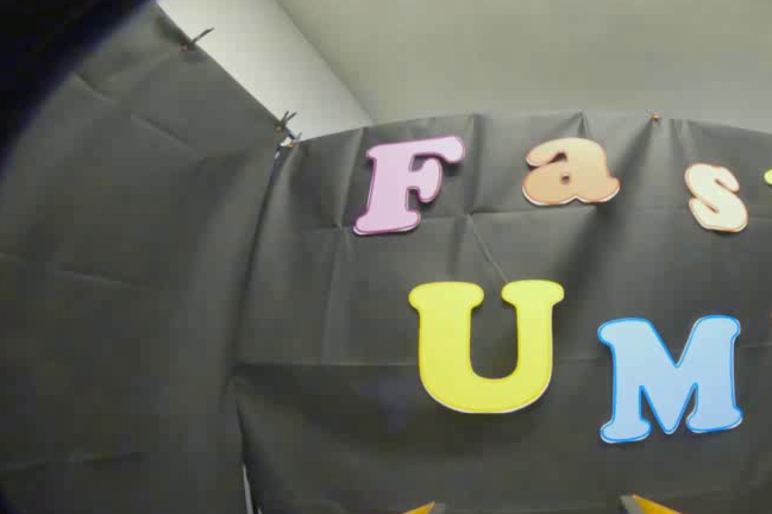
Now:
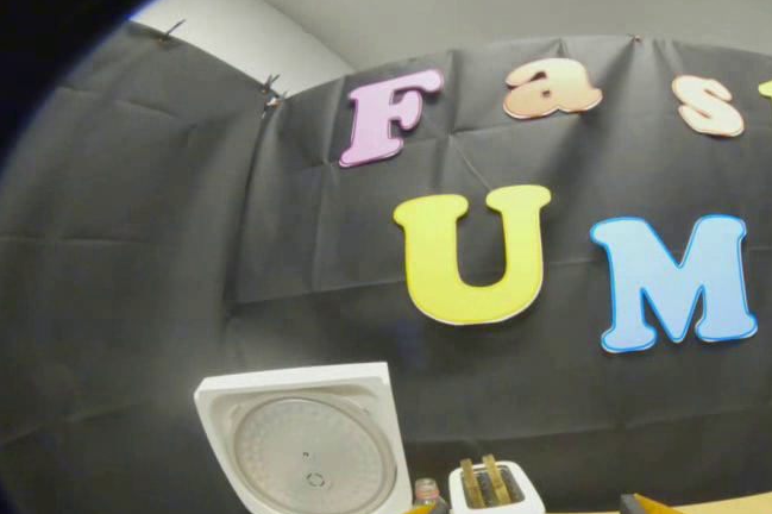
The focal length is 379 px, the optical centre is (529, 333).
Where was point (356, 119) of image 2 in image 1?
[373, 182]
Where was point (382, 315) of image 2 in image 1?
[391, 395]
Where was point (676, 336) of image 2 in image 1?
[668, 428]
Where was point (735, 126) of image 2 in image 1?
[739, 220]
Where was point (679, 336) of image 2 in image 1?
[671, 428]
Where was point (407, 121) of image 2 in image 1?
[426, 193]
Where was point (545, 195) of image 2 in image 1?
[558, 292]
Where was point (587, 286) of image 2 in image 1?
[591, 381]
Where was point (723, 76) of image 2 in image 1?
[733, 163]
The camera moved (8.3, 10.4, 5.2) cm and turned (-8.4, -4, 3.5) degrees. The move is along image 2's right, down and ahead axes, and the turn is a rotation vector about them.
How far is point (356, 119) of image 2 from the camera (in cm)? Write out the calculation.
Match in image 1: (373, 182)
Lens distortion: too large to triangulate
Depth ~ 86.1 cm
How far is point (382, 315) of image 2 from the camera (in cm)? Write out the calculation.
Match in image 1: (391, 395)
Lens distortion: too large to triangulate
Depth ~ 84.7 cm
